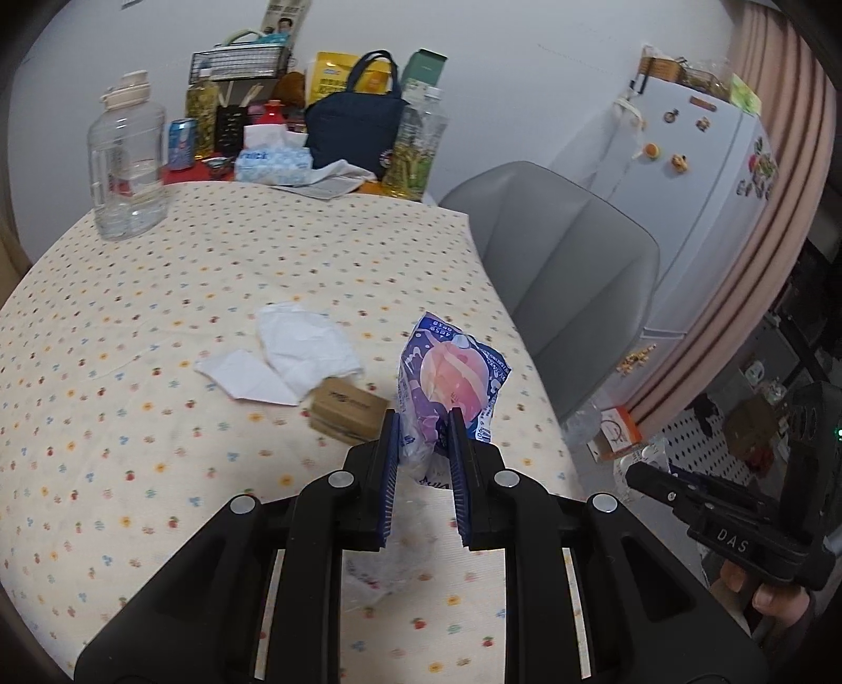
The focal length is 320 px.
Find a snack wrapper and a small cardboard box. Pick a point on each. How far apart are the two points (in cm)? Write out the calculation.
Snack wrapper: at (445, 371), depth ~ 13.3 cm
Small cardboard box: at (618, 438), depth ~ 114.7 cm
Difference in the image plane ~ 93.2 cm
Depth difference = 114.7 - 13.3 = 101.4 cm
Straight-line distance = sqrt(difference in the image plane**2 + depth difference**2) = sqrt(93.2**2 + 101.4**2) = 137.7 cm
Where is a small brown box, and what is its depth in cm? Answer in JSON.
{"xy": [343, 412], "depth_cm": 18.8}
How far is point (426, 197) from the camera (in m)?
0.64
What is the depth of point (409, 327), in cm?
30.9
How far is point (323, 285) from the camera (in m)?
0.32
